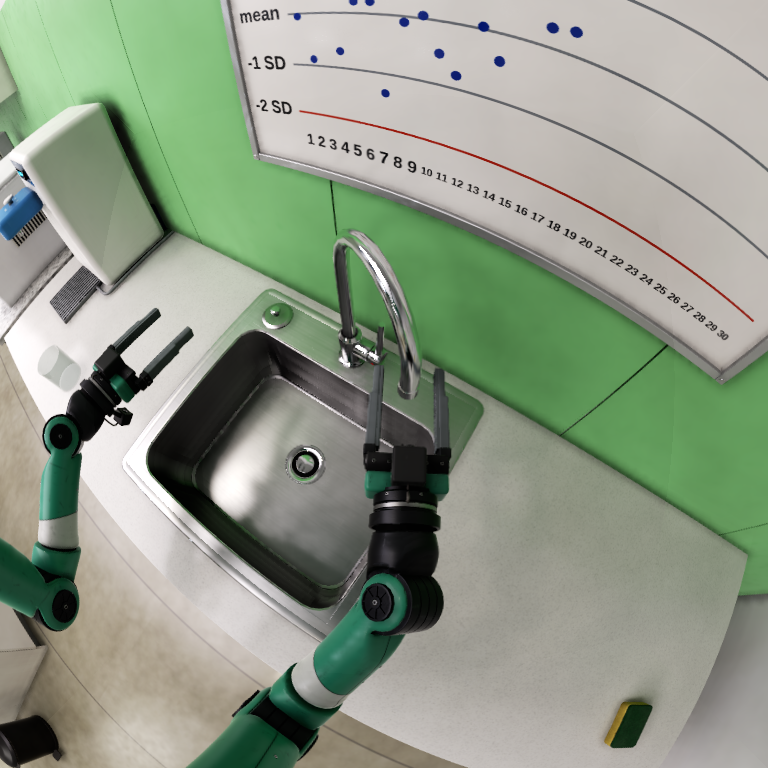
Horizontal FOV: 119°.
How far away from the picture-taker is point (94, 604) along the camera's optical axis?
3.819ft

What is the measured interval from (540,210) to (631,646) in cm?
74.1

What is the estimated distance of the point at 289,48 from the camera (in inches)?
11.43

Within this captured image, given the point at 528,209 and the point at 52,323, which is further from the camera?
the point at 52,323

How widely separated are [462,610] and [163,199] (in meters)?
1.145

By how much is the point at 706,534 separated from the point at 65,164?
1.617 meters

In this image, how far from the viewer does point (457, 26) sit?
206 mm

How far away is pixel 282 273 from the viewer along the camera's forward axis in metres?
0.758

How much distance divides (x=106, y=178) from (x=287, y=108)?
60.7cm

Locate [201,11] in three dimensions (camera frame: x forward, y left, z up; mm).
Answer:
(269, 245, 501)

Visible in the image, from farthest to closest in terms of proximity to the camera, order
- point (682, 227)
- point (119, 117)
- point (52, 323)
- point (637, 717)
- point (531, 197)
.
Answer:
point (52, 323), point (119, 117), point (637, 717), point (531, 197), point (682, 227)

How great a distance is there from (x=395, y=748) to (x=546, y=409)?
1.499m

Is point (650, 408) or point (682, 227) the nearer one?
point (682, 227)

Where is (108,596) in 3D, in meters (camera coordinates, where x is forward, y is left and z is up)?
(1.195, 1.296, -1.000)

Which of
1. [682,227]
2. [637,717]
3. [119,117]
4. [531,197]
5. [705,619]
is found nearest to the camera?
[682,227]

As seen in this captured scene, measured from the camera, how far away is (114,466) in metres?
0.599

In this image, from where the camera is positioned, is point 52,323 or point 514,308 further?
point 52,323

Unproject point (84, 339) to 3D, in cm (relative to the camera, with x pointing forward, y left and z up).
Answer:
(73.4, 77.5, 11.5)

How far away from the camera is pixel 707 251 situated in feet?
0.767

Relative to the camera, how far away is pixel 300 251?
650 millimetres

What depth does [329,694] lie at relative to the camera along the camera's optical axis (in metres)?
0.276

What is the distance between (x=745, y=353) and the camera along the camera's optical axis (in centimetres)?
26.8

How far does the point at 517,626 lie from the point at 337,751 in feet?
4.138
